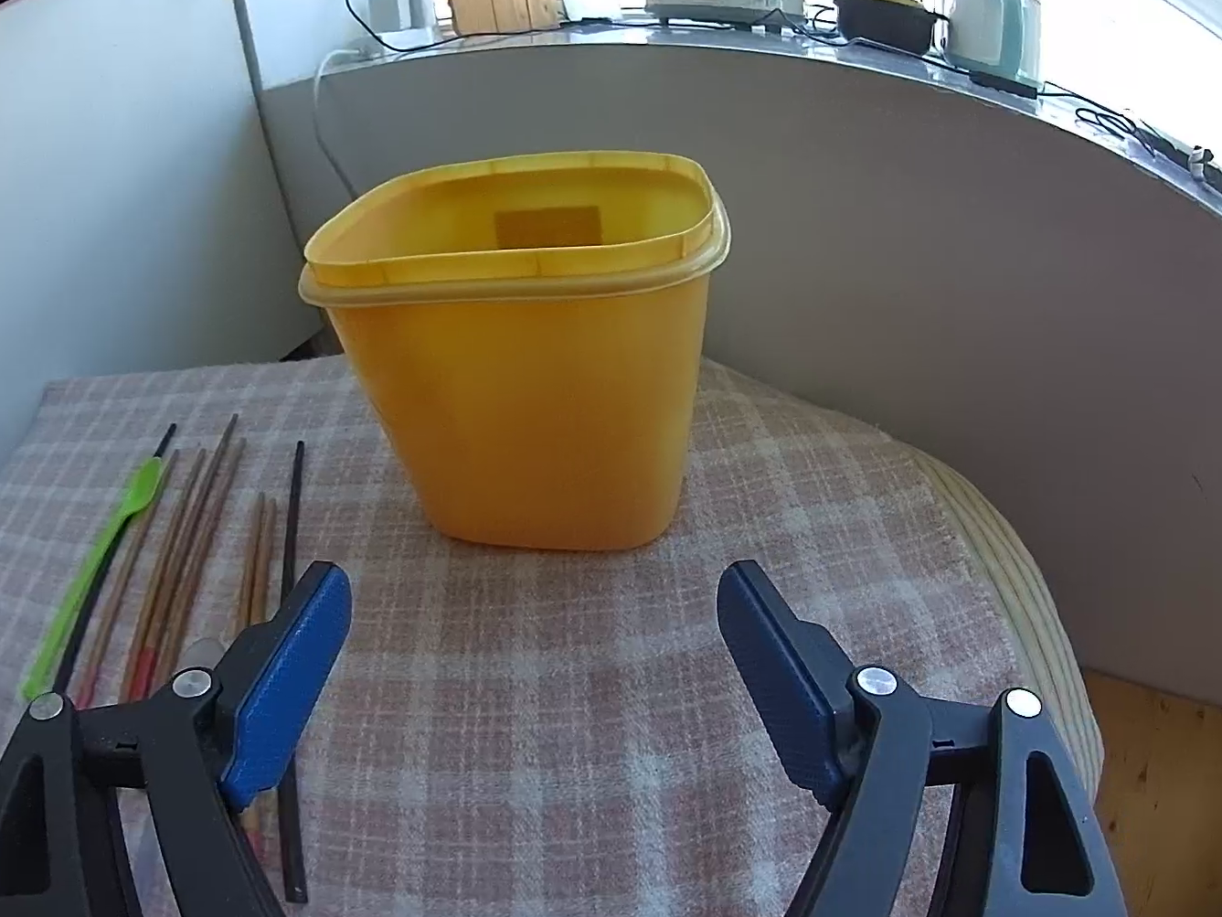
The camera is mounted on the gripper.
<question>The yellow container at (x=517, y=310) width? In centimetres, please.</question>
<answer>11.7 cm</answer>
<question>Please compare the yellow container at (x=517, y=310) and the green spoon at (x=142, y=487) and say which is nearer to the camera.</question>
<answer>The yellow container</answer>
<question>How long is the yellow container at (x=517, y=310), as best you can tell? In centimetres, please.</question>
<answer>16.9 cm</answer>
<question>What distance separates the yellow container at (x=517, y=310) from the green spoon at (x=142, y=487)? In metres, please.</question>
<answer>0.290 m</answer>
